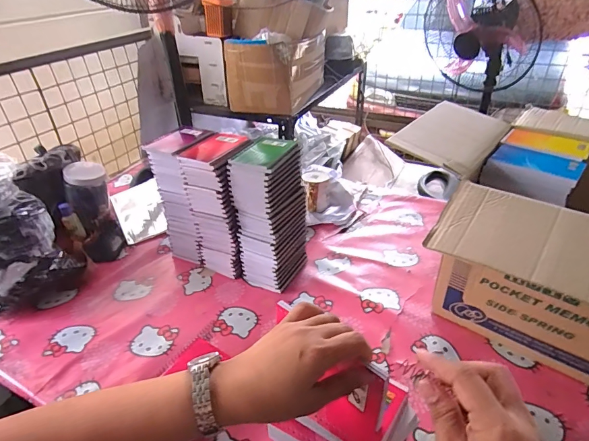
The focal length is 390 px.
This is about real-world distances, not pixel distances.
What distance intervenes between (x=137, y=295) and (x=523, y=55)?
1.527m

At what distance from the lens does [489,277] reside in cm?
63.9

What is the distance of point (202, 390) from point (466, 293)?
534 millimetres

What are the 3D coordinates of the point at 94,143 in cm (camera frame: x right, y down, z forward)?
(-61.9, -23.9, 119.5)

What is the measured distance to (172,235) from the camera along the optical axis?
899mm

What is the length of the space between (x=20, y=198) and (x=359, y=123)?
1.570 m

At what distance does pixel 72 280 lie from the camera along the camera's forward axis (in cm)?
83.6

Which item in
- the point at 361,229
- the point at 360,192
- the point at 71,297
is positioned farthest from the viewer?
the point at 360,192

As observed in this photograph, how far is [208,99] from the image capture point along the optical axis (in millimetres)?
1336

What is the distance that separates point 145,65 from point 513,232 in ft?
4.035

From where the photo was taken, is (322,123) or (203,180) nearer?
(203,180)

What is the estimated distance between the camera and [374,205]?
1.083 metres

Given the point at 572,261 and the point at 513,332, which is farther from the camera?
the point at 513,332

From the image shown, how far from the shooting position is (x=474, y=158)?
0.652 meters

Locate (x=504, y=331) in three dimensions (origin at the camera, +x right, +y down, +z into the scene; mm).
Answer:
(366, 194, 671)

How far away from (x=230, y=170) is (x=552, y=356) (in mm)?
630

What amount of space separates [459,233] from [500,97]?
144.6cm

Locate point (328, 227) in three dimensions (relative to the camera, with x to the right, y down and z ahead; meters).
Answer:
(0.088, 0.019, 1.000)

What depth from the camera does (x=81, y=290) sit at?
836 millimetres

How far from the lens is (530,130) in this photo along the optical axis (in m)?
0.757

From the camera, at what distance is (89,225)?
3.317 feet

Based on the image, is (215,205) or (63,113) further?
(63,113)

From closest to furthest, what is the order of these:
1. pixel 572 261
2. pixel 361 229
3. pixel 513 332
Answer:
1. pixel 572 261
2. pixel 513 332
3. pixel 361 229
